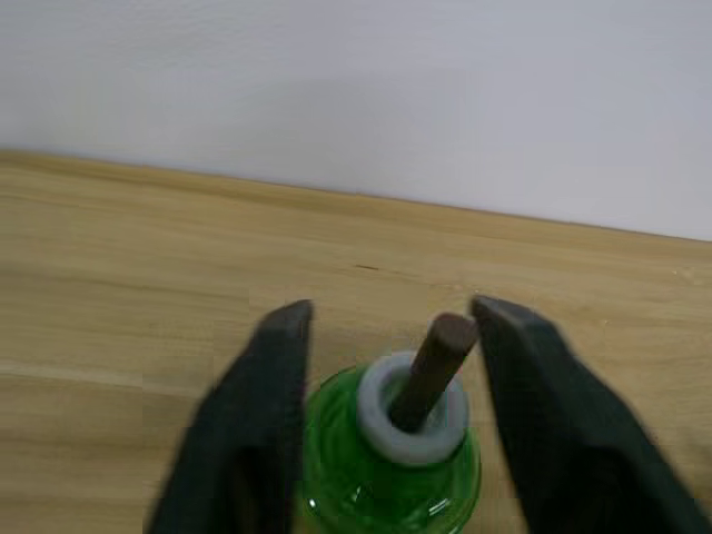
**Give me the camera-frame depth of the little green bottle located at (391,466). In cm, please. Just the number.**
8.0

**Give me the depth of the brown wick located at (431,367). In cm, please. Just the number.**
8.4

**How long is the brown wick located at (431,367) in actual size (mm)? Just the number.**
24

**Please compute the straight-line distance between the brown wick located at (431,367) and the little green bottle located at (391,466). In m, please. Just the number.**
0.020

